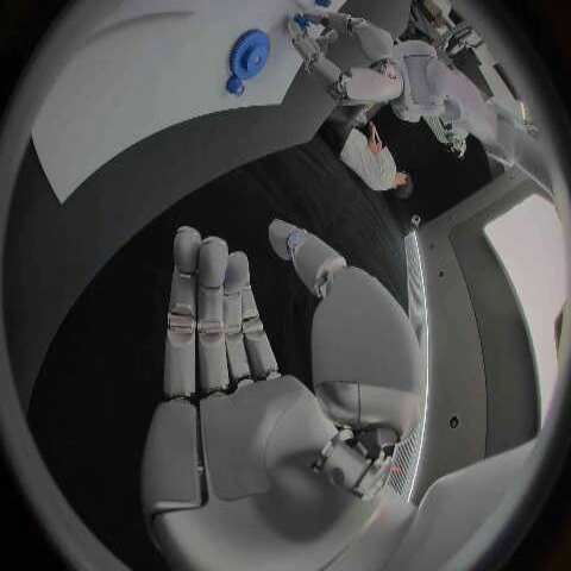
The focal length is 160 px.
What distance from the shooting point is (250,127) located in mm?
278

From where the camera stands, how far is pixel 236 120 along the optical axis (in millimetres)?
227

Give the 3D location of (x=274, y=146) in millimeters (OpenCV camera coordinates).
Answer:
(-24, -365, 453)

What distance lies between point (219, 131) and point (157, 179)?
123 millimetres

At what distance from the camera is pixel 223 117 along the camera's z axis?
0.641 ft

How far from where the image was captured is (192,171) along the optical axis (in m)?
0.241

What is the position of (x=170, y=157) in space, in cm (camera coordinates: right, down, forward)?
(-16.3, -15.0, 17.2)

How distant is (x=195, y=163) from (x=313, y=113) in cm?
46.4

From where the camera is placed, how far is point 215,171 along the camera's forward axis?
309 millimetres

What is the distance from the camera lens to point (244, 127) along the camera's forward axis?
26.3 centimetres

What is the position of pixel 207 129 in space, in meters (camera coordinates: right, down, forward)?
(-0.117, -0.197, 0.191)

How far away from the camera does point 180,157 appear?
18.9cm

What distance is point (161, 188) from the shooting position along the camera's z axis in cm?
20.0

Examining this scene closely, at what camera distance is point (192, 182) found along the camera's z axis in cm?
26.4
